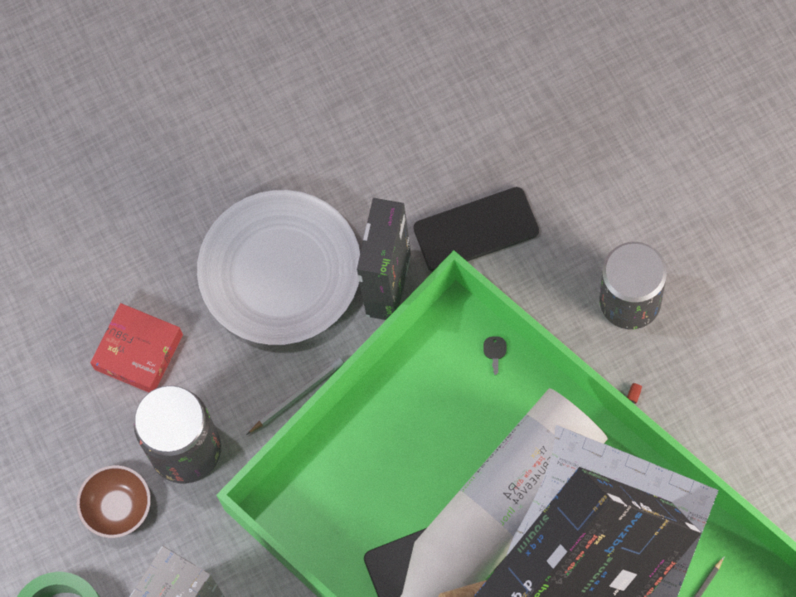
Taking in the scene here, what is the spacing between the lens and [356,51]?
2.790 m

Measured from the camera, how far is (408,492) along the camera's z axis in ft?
8.524

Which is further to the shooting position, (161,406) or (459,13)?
(459,13)

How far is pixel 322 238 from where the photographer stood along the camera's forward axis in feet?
8.866

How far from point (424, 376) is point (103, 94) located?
55.1cm

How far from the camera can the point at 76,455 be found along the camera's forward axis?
2.637 meters

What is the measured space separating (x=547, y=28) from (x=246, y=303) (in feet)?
1.693

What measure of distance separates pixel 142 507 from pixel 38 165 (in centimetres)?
46.4

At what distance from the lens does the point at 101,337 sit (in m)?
2.684

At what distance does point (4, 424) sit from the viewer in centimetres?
265.4

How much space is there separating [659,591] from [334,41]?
838 millimetres

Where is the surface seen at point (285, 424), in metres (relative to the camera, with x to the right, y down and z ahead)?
(-0.129, 0.145, 2.558)

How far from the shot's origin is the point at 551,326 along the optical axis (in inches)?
104.67

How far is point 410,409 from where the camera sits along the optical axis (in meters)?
2.631

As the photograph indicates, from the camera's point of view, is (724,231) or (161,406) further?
(724,231)

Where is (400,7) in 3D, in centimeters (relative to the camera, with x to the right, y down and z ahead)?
(0.4, -36.8, 280.7)
